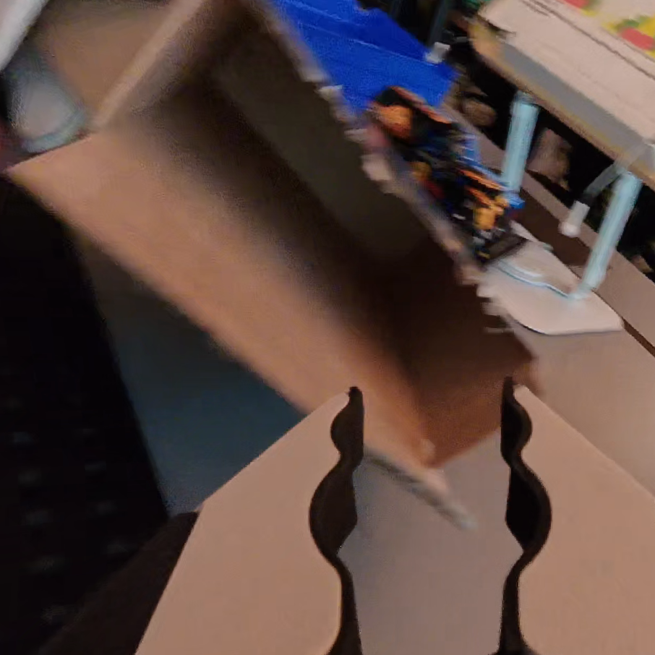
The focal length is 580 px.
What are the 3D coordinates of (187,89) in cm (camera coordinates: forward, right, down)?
(29.5, -5.5, -9.7)

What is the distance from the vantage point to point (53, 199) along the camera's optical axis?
7.18 inches

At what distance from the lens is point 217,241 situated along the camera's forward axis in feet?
0.79

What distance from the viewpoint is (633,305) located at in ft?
2.16

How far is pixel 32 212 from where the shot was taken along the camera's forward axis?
1.340ft

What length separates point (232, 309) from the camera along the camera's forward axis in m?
0.21

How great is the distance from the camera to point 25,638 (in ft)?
0.65

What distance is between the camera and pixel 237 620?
7.1cm

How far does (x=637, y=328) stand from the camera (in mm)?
607

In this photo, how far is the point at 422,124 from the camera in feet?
1.75
